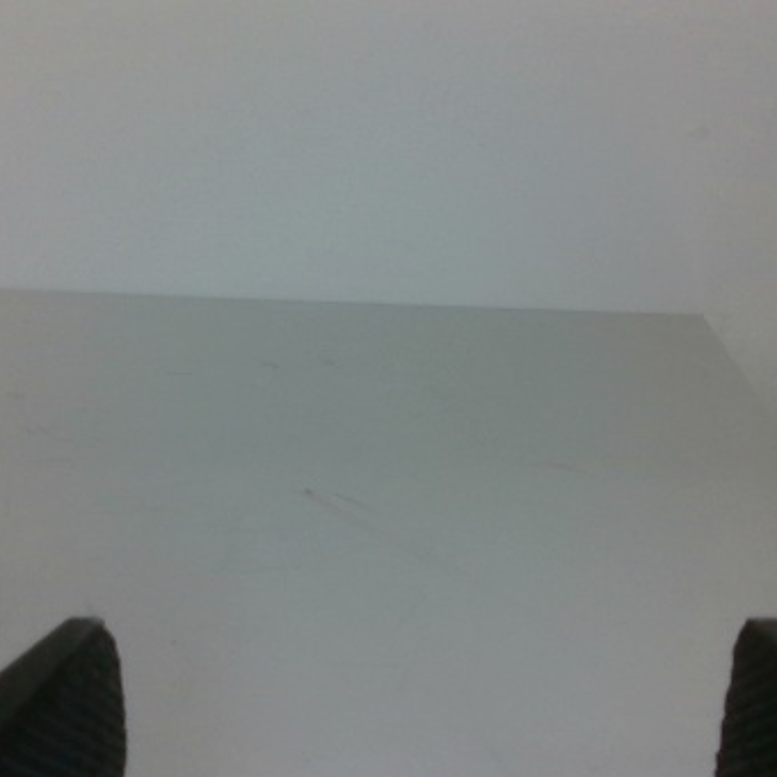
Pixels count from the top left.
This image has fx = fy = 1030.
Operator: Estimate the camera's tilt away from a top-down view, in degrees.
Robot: 63 deg.
